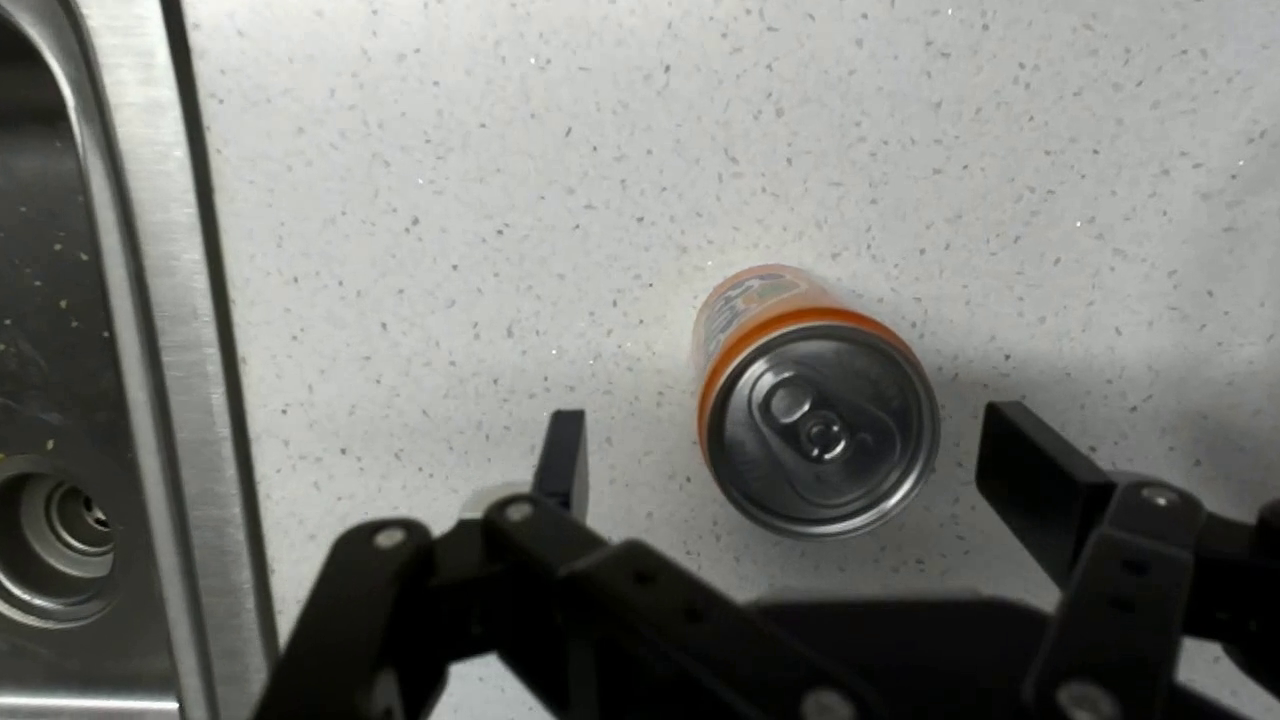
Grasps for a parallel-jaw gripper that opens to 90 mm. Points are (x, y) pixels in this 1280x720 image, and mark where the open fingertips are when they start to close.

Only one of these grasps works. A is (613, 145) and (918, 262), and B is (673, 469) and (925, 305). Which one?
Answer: B

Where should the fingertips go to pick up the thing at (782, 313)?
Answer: [[677, 466], [931, 325]]

